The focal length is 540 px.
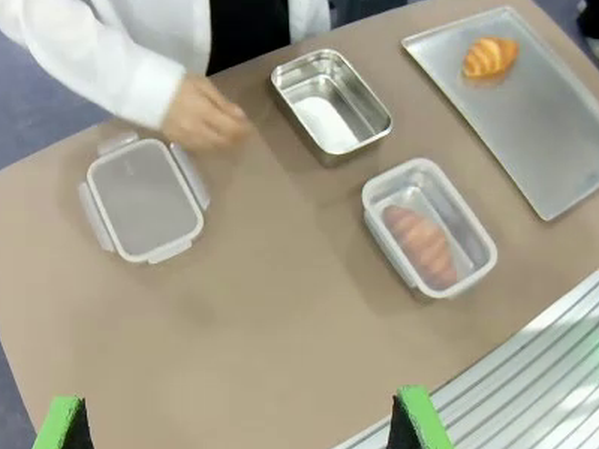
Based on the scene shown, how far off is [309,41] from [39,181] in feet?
1.690

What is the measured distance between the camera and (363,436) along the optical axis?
775mm

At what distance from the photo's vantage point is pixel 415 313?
737mm

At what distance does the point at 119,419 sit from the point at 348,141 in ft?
1.743

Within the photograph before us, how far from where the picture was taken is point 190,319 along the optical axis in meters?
0.701

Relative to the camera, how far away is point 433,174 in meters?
0.774

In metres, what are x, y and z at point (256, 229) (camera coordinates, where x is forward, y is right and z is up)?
(0.766, -0.060, -0.007)

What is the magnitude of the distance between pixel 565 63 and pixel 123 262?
89.9cm

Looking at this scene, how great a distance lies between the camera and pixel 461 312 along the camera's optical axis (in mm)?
744

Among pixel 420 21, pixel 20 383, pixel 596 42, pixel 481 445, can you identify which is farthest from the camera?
pixel 596 42

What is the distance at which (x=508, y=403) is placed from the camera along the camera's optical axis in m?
0.828

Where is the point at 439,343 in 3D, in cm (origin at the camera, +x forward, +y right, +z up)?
(72.2, 19.5, -16.1)

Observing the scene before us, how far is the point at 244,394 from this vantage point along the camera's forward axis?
0.667 m

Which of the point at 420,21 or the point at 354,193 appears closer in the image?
the point at 354,193

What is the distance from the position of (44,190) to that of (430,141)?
2.014 ft

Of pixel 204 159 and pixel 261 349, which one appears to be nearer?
pixel 261 349

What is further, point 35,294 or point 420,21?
point 420,21

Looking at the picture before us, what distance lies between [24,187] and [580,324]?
38.60 inches

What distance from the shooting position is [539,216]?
82.5cm

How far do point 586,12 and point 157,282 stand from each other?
7.858 ft

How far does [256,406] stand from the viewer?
0.662 m

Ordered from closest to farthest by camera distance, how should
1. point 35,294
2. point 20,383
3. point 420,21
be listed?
1. point 20,383
2. point 35,294
3. point 420,21

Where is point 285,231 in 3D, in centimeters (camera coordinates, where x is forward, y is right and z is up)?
(76.9, -2.0, -0.9)
